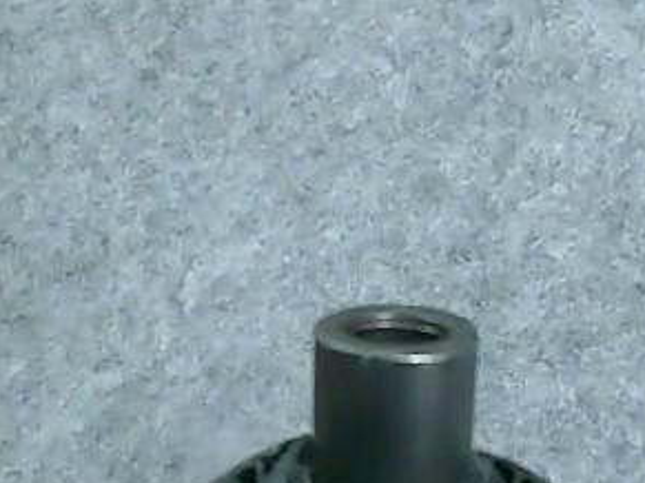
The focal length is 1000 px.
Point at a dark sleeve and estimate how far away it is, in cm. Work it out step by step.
Pixel: (393, 379)
Edge pixels: (313, 472), (470, 475)
Size in pixels = √((470 - 313)² + (475 - 472)²) = 157 px
Real size ≈ 1.8 cm
Depth = focal length · real size / size in pixels = 1000 · 1.8 / 157 = 11.5 cm
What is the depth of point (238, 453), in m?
0.237
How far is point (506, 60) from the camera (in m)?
0.271
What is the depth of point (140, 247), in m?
0.263
